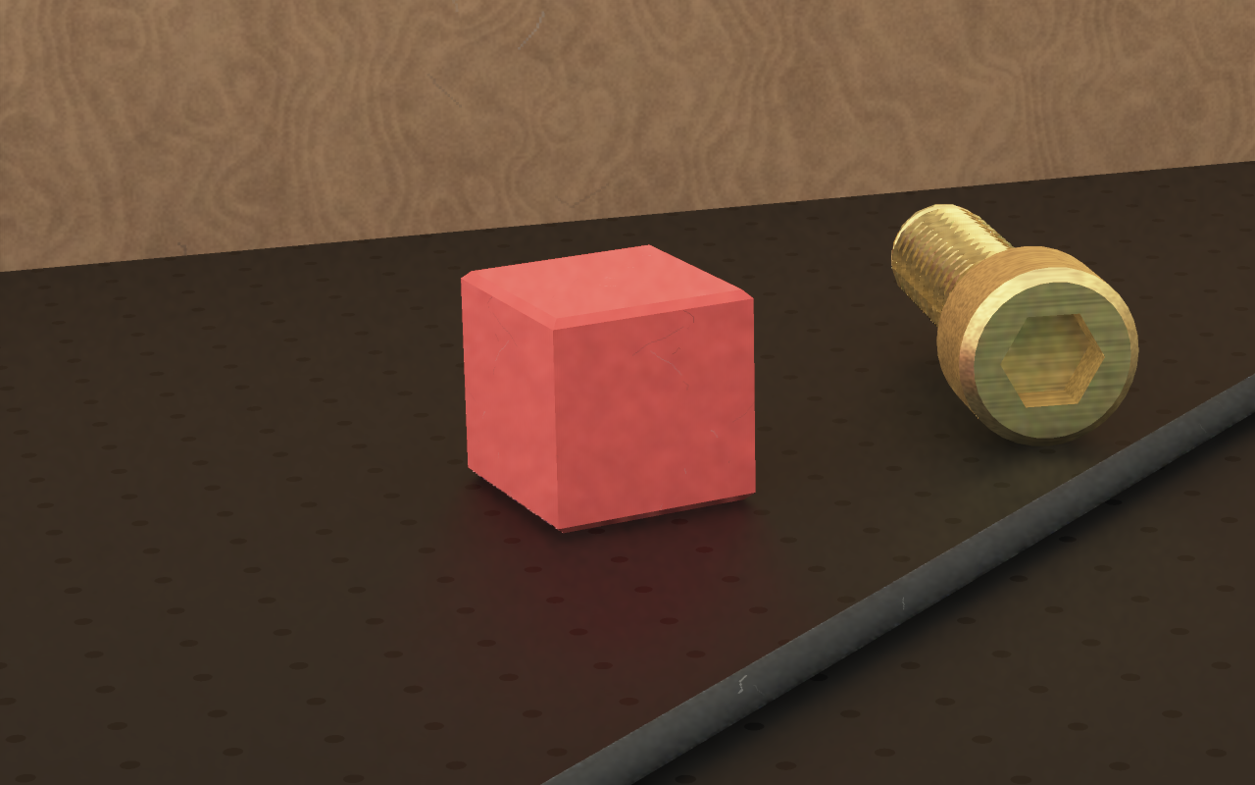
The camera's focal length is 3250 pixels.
From this vantage point, how far off is the spot at (734, 733)? Report lengths in m. Return JSON. -> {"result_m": 0.432}
Using depth, how far is the bolt at (1018, 327) from the block at (609, 386)? Report lengths in m. Return JSON. -> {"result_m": 0.075}
Farther one, the spot at (513, 432) or the spot at (1235, 686)? Return JSON. -> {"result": "spot at (513, 432)"}
which is deeper the spot at (629, 236) or the block at (609, 386)
Return JSON. -> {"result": "spot at (629, 236)"}
How far back from the lens is the bolt at (1018, 327)? Report lengths in m. Return JSON. -> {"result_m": 0.536}
Given the spot at (623, 516) and the spot at (376, 340), return the one closer to the camera. Return JSON. -> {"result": "spot at (623, 516)"}
